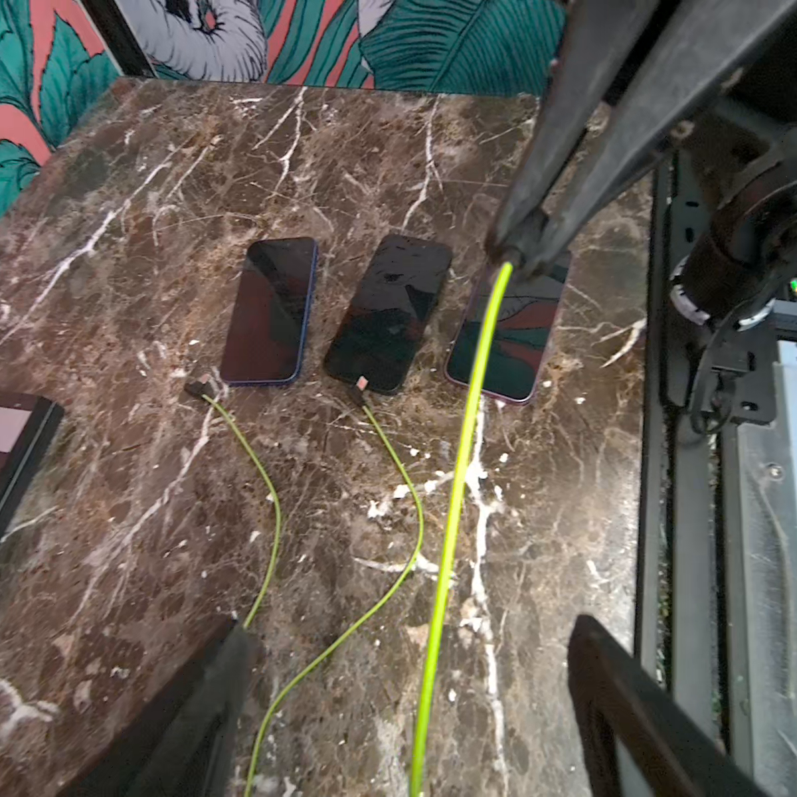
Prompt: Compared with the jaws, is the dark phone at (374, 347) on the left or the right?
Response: My answer: left.

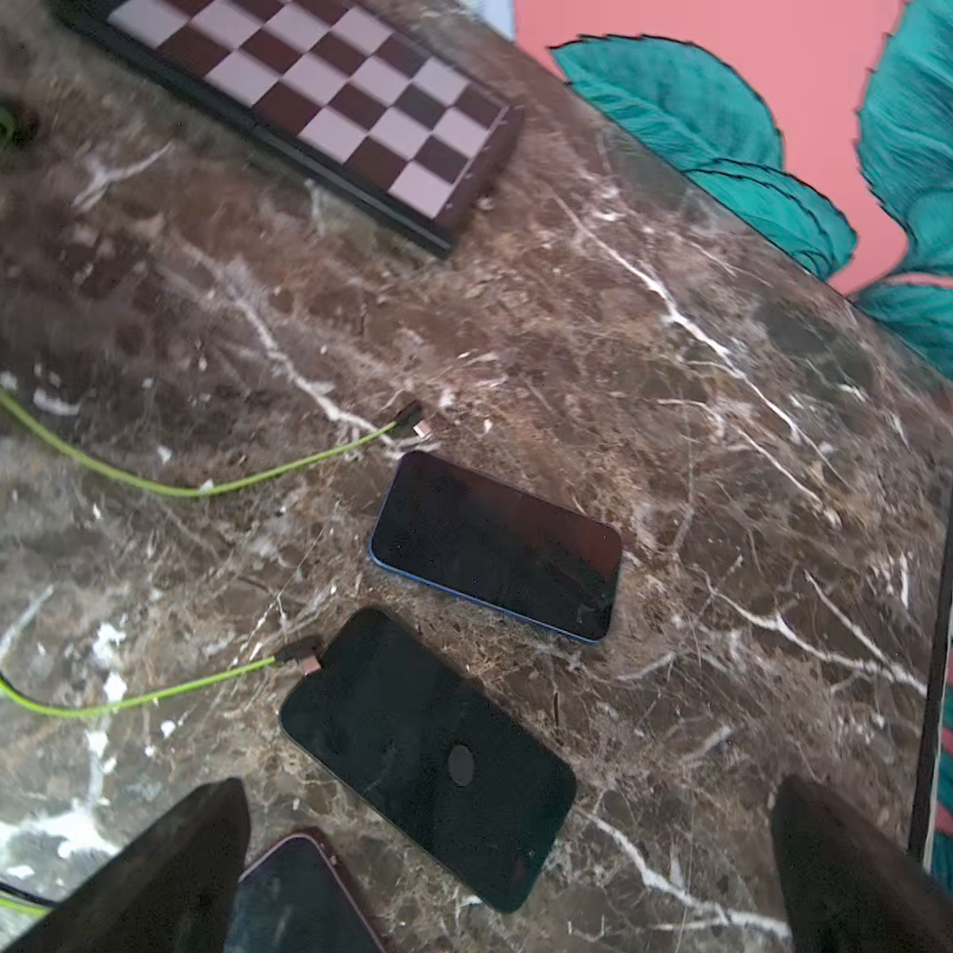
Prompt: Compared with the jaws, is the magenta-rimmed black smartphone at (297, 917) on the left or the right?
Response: My answer: left.

